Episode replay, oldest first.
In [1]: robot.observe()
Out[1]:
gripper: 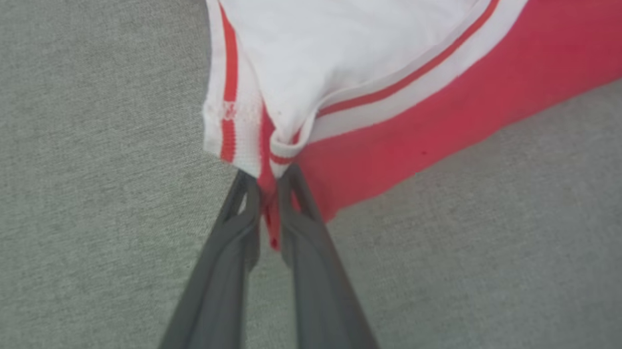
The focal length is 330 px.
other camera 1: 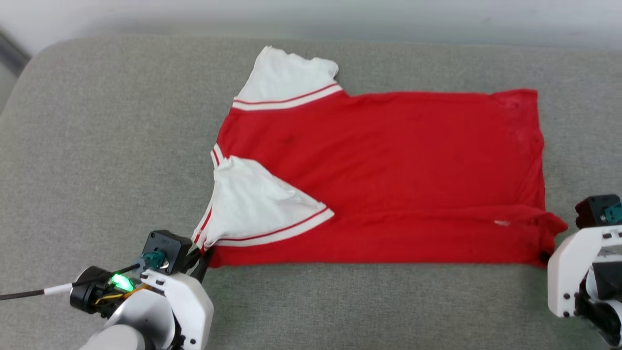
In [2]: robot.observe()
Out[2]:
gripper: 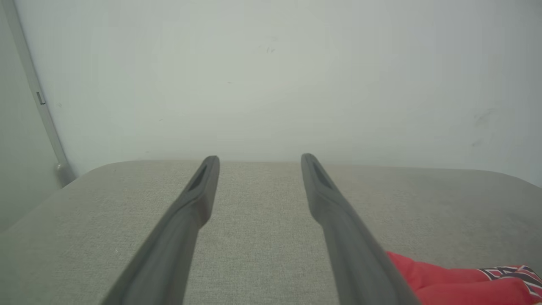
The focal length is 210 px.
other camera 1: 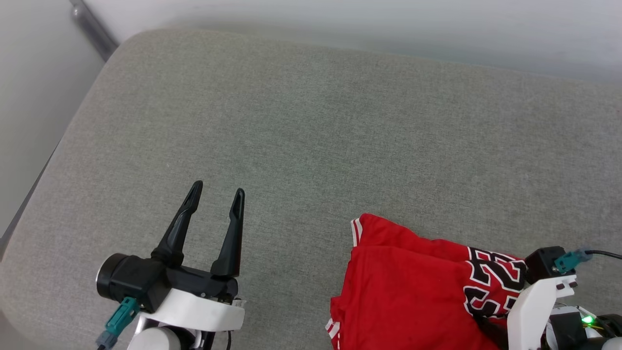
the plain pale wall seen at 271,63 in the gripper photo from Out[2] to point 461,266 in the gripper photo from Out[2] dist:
55.4 cm.
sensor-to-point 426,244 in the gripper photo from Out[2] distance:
28.3 cm.
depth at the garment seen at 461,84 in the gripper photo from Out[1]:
14.5 cm.
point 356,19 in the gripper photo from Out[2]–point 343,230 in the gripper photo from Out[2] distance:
62.0 cm.
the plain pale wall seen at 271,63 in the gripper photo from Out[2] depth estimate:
57.3 cm.
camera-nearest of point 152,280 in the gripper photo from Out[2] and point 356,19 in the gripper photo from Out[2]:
Point 152,280 in the gripper photo from Out[2].
